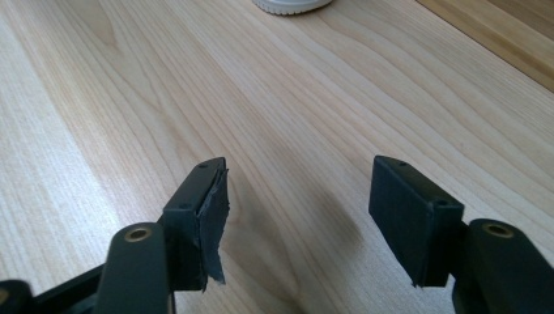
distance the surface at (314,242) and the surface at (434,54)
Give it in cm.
Approx. 13 cm.
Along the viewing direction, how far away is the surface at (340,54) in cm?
Approx. 16 cm.
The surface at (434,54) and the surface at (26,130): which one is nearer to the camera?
The surface at (26,130).
